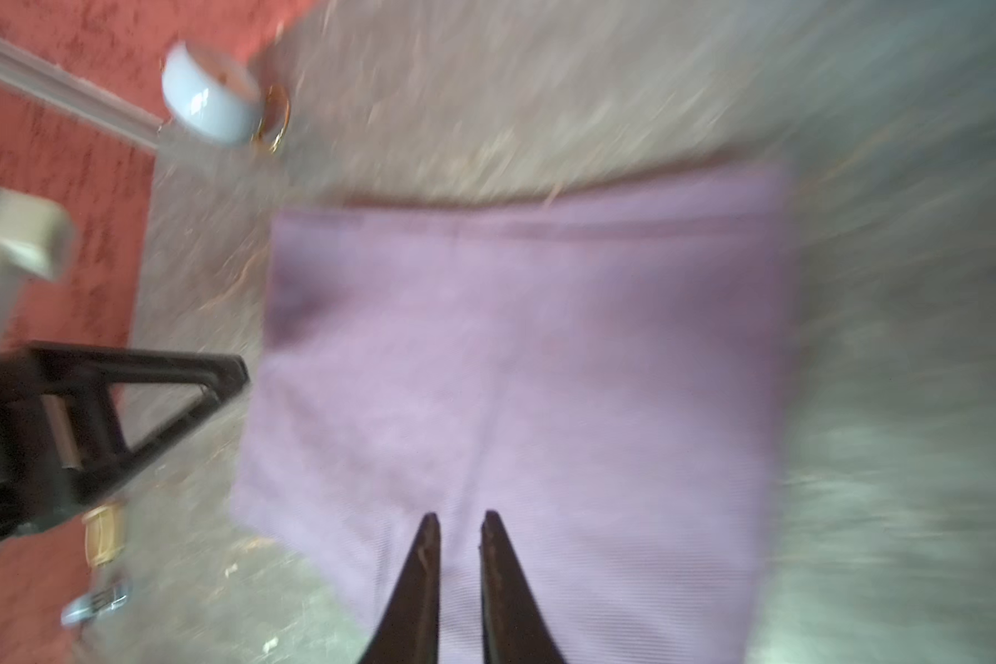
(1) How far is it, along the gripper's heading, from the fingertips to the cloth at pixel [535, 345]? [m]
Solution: ~0.129 m
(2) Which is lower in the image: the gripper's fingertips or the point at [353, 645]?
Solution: The point at [353, 645]
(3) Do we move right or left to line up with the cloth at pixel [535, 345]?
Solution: Right
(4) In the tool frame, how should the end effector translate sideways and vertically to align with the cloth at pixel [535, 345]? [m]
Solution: 0.049 m right, 0.023 m down
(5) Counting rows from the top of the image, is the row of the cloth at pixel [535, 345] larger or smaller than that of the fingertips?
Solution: Smaller
